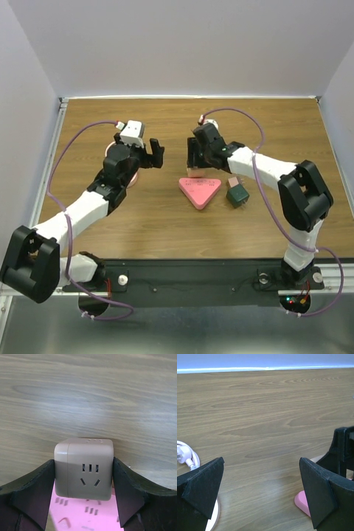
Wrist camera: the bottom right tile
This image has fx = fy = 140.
The direct distance between the white plug at x=183, y=455 and the surface at x=294, y=476 works out to 0.248m.
Looking through the camera, the white plug at x=183, y=455 is about 0.292m away.
The surface at x=280, y=375 lies at roughly 0.512m from the camera.
The surface at x=239, y=427 has a depth from the camera of 0.381m.
